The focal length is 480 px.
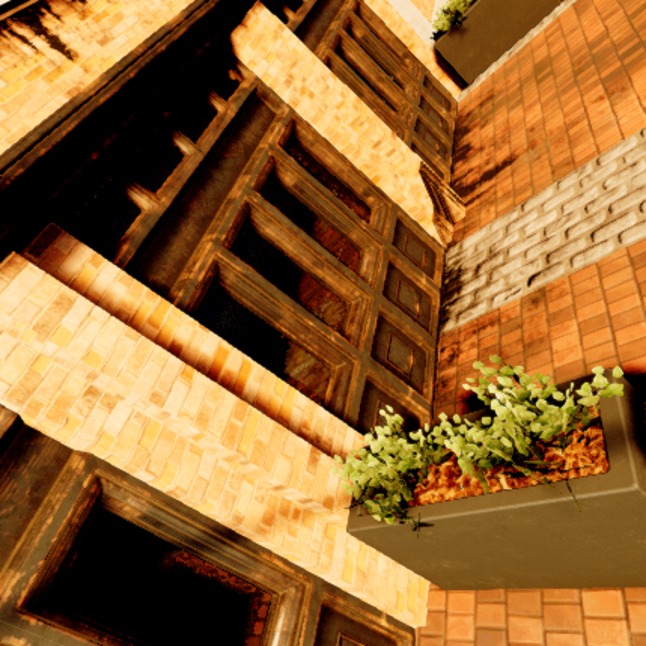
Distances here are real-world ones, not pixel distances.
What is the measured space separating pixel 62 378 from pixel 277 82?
12.0ft

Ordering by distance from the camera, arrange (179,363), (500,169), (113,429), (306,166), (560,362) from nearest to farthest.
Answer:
(113,429) < (179,363) < (560,362) < (306,166) < (500,169)

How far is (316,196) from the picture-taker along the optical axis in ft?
14.9

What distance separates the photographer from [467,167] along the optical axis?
6.37 m

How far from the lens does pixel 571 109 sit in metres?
5.33

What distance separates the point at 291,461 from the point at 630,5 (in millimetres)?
6247

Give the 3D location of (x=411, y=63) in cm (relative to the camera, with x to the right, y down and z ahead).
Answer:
(135, -408, 787)

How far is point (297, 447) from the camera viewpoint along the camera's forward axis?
2.72m

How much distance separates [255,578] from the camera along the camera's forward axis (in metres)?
2.65

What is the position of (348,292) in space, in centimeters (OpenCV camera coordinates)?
(20, -26, 427)

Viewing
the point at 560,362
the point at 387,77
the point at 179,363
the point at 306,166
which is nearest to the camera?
the point at 179,363

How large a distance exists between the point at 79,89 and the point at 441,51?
20.8 feet

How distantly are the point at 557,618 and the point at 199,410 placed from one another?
2.07 metres

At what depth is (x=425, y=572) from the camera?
9.32 feet

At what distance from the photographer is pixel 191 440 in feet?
8.05

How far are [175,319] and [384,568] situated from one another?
197cm

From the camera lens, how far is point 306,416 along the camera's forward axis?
3.08 meters

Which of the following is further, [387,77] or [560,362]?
[387,77]

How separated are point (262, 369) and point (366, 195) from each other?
9.48ft

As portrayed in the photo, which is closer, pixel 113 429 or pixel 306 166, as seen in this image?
pixel 113 429

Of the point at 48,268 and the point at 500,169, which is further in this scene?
the point at 500,169

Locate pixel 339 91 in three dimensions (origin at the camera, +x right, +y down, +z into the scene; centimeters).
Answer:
(14, -235, 498)

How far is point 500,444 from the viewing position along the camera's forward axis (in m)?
2.08
